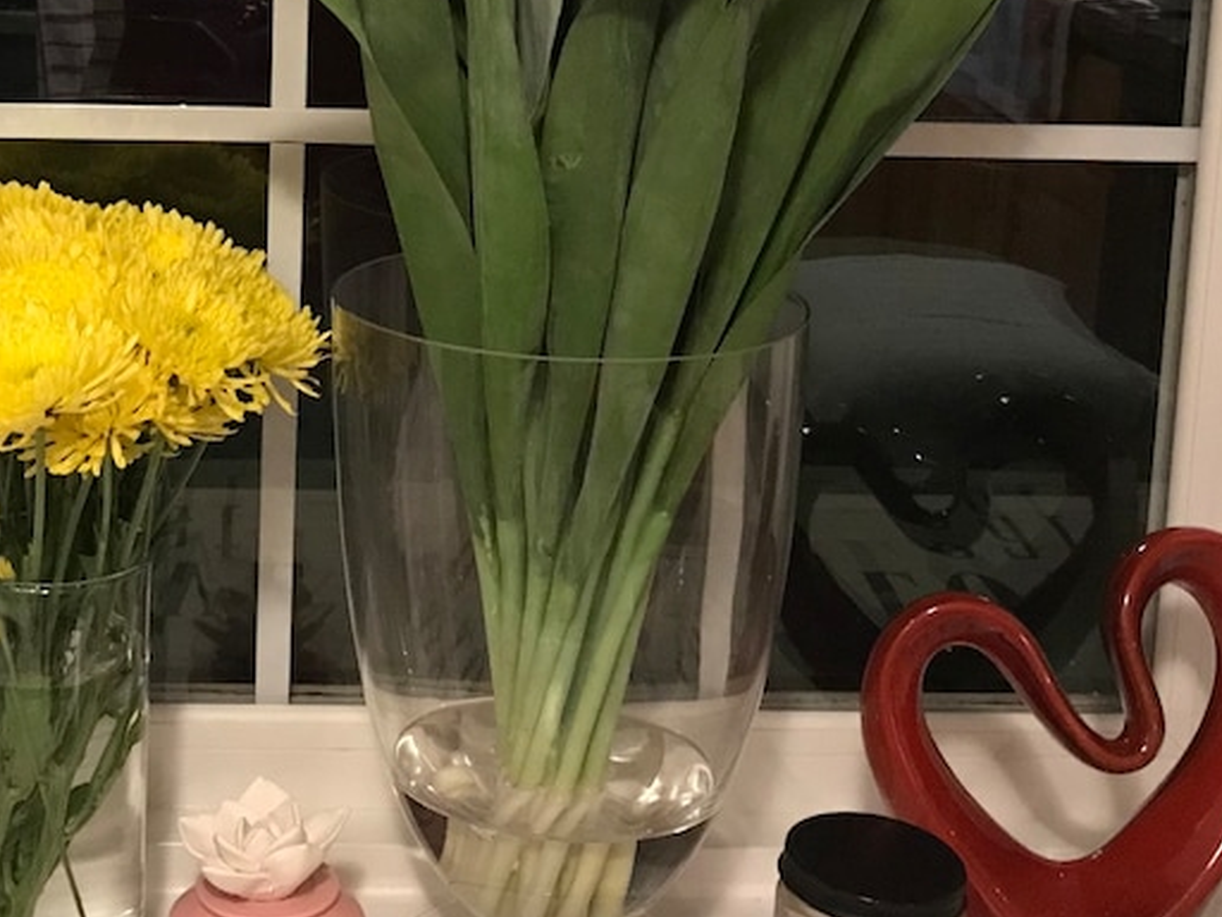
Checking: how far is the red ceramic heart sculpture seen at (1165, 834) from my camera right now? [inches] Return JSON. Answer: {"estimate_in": 41.2}
